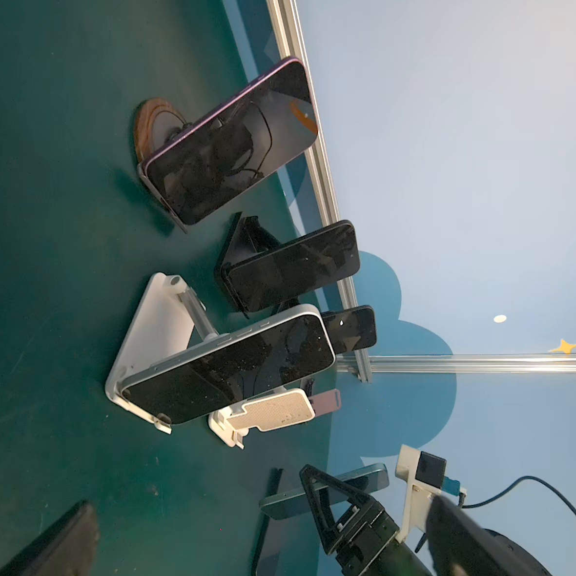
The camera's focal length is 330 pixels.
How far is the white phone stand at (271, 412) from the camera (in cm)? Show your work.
Real size ≈ 10.7 cm
Edges: (216, 434), (307, 398)
Size in the image = √((307 − 216)² + (434 − 398)²) = 98 px
Distance from the camera = focal length × real size / size in the image = 330 × 10.7 / 98 = 36.0 cm
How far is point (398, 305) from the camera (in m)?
0.772
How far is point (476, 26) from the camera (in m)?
0.390
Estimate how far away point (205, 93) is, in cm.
35.8
